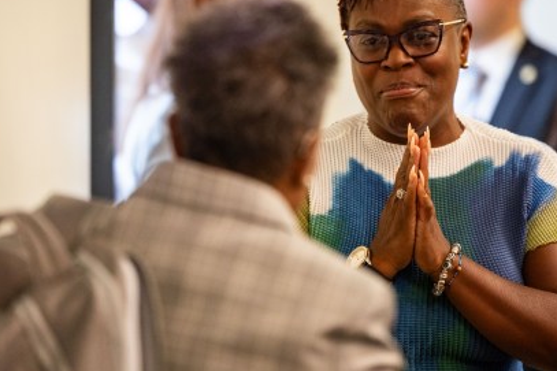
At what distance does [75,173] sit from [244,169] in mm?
4492

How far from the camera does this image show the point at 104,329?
279cm

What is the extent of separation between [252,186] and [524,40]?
306 inches

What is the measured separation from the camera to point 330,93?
323 cm

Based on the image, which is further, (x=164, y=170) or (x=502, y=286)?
(x=502, y=286)

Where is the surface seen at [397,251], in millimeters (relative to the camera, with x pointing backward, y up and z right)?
(-4182, -111, 202)

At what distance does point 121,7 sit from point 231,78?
498cm

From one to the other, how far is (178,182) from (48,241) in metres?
0.19

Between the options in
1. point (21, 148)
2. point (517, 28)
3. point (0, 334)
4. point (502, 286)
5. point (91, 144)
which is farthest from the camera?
point (517, 28)

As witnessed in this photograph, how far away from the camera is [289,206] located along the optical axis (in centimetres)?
314

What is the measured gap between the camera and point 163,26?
22.4 ft

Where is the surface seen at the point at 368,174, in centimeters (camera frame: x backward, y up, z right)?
(-449, 2, 16)

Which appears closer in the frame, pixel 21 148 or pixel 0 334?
pixel 0 334

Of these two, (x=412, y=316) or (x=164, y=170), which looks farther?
(x=412, y=316)

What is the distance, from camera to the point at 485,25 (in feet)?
34.8

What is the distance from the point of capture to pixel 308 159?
312cm

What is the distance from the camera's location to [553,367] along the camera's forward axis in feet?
14.2

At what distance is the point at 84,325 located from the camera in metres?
2.78

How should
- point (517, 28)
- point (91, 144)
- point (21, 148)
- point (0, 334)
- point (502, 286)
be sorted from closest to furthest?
point (0, 334) < point (502, 286) < point (21, 148) < point (91, 144) < point (517, 28)

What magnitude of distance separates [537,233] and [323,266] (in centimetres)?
153

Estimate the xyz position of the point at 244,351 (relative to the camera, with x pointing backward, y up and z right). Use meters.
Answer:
(-2.84, -0.19, -0.04)

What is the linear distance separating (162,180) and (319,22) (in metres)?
0.32

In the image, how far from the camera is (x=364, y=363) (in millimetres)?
2867
